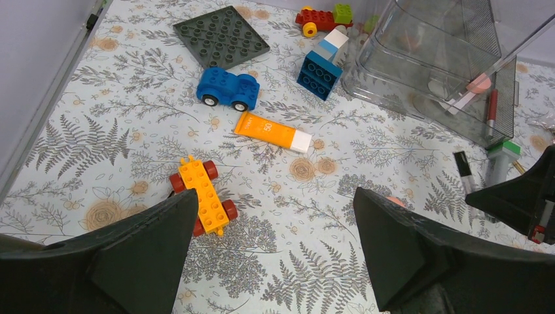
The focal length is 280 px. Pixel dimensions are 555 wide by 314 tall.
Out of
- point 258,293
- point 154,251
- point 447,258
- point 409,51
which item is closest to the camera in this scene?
point 447,258

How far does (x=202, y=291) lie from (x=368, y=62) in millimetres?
411

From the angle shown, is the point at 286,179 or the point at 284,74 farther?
the point at 284,74

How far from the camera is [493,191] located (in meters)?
0.336

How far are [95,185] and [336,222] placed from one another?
0.335 metres

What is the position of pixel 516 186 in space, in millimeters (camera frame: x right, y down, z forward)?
(266, 29, 312)

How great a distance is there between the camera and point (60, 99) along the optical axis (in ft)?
1.372

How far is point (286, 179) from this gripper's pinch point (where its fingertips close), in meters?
0.276

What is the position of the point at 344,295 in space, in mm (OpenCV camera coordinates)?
(87, 178, 368)

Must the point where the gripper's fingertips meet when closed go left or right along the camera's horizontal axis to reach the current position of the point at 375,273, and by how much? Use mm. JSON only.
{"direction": "right", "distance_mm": 43}

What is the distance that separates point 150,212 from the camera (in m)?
0.104

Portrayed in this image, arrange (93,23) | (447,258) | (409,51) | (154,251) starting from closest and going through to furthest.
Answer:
1. (447,258)
2. (154,251)
3. (409,51)
4. (93,23)

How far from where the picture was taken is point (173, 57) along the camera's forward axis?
0.486 metres

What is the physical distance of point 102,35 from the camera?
1.577 feet

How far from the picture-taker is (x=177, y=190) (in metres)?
0.367

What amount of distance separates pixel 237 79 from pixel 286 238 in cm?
25.8

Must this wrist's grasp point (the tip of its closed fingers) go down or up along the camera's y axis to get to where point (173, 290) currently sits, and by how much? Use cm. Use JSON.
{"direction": "down", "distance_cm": 3.6}

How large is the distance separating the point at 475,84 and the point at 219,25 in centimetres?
44.6

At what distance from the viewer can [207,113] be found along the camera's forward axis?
0.450 metres

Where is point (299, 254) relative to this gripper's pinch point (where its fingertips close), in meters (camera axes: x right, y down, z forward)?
(0.030, 0.109, 0.231)

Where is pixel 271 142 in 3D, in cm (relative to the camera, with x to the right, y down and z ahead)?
(-1.1, -2.7, 43.5)

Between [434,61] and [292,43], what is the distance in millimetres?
260

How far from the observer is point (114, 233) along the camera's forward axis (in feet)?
0.278

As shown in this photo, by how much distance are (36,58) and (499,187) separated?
671 mm

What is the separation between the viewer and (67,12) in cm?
48.5

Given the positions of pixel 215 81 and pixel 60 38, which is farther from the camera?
pixel 60 38

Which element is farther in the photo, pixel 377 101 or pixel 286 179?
pixel 377 101
